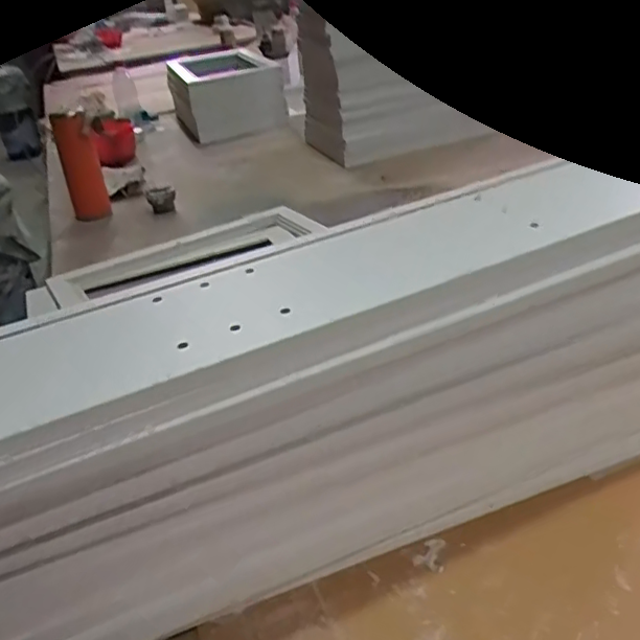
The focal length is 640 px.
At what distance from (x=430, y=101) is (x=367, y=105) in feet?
0.494

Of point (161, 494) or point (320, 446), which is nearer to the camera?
point (161, 494)

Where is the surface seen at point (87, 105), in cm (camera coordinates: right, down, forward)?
(-80.9, -74.7, 222.1)

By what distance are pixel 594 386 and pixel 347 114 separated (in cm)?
97.1

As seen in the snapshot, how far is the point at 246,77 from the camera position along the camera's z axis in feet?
5.484

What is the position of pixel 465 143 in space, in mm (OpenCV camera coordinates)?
(321, -388, 1406)

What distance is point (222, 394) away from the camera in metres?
0.358

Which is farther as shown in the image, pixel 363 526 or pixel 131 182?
pixel 131 182

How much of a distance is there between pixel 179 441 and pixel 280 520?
12.1 cm

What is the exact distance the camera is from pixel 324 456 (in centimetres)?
42.5

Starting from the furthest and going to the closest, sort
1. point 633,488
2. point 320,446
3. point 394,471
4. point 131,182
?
point 131,182 → point 633,488 → point 394,471 → point 320,446

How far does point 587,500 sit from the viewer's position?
52.0 centimetres

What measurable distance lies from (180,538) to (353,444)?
12.7cm

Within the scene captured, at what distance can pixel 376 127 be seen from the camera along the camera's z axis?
1.376 meters

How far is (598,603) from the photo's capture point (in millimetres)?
446

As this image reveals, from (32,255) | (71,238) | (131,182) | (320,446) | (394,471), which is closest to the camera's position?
(320,446)

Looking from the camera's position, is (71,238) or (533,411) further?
(71,238)

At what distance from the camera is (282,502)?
43.2 centimetres

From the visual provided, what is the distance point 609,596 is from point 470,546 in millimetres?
101

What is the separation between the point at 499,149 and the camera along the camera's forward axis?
1.360 m

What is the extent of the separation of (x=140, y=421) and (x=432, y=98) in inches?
48.81

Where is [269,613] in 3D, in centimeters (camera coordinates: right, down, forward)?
(-3.7, 21.5, 46.7)

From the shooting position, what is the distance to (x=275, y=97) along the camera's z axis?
1.717 metres
